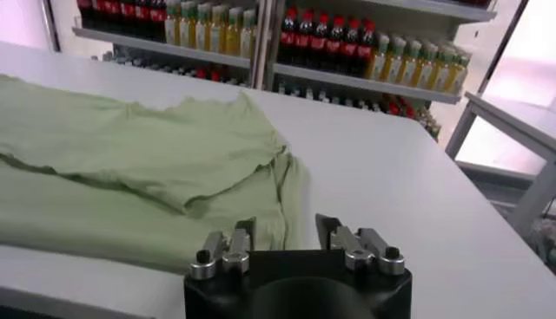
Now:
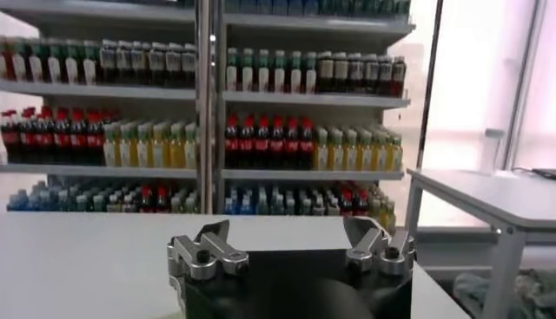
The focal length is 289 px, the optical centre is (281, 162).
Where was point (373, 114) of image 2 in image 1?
[445, 29]
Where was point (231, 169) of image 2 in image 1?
[283, 64]
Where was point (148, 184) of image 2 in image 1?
[202, 68]
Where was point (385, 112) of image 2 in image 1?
[460, 27]
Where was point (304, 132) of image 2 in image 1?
[364, 35]
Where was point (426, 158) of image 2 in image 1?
[491, 85]
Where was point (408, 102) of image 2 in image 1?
[493, 16]
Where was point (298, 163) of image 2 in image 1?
[351, 69]
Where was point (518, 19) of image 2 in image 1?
out of view
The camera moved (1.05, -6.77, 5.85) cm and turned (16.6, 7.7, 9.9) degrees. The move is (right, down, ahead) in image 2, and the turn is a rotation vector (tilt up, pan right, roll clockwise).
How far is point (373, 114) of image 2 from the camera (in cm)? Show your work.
Match in image 1: (445, 29)
Lens distortion: small
With the camera's turn undone = (445, 29) rotated by (-16.6, -7.7, -9.9) degrees = (371, 106)
Disparity in y = 106 - 114 = -8 px, too small to triangulate
Depth by eye ≈ 167.7 cm
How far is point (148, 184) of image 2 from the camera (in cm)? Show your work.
Match in image 1: (202, 68)
Lens distortion: small
With the camera's turn undone = (202, 68) rotated by (-16.6, -7.7, -9.9) degrees = (155, 170)
Disparity in y = 170 - 184 = -14 px
Pixels from centre = 170 - 162 = 8 px
Depth = (focal length * move down - pixels from centre * move ahead) / disparity = (289 * (-6.77) - 8 * 5.85) / (-14) = (-1956.53 - 46.8) / (-14) = -2003.33 / (-14) = 143.1 cm
